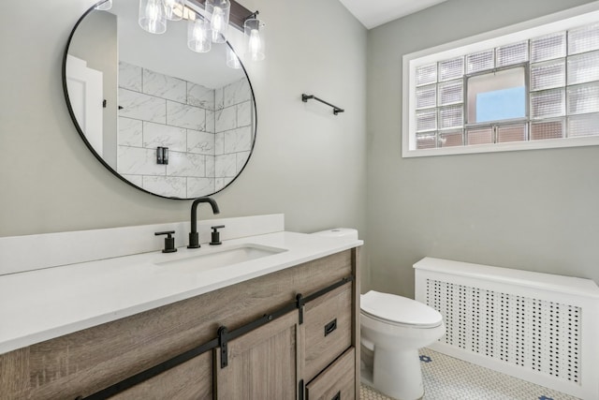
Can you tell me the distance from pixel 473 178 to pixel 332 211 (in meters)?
1.11

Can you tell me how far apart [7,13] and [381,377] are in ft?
7.38

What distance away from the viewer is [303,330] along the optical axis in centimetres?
105

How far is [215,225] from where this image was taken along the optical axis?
1.39 metres

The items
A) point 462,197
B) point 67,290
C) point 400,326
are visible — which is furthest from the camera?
point 462,197

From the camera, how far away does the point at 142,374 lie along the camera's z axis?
0.63 metres

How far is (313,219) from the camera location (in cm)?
206

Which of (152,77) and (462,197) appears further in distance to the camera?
(462,197)

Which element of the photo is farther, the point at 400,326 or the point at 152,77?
the point at 400,326

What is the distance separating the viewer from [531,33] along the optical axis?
6.81 feet

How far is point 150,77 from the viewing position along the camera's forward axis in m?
1.18

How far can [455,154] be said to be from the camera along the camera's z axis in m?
2.29

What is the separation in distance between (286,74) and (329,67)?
54 centimetres

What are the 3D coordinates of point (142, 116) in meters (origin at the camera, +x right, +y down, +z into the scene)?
(-0.62, -0.33, 1.15)

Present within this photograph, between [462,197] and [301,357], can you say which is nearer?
[301,357]

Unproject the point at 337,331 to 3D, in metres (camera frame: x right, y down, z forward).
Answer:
(0.16, 0.57, 1.26)

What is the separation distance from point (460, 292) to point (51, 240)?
2267mm

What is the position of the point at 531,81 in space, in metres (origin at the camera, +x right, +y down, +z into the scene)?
(1.70, -0.87, 2.14)

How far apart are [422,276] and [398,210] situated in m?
0.63

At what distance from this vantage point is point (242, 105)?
1.54m

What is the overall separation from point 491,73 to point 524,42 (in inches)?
10.6

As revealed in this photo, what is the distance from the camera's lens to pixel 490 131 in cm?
227

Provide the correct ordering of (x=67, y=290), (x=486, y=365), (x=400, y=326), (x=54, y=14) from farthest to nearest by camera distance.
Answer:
1. (x=486, y=365)
2. (x=400, y=326)
3. (x=54, y=14)
4. (x=67, y=290)
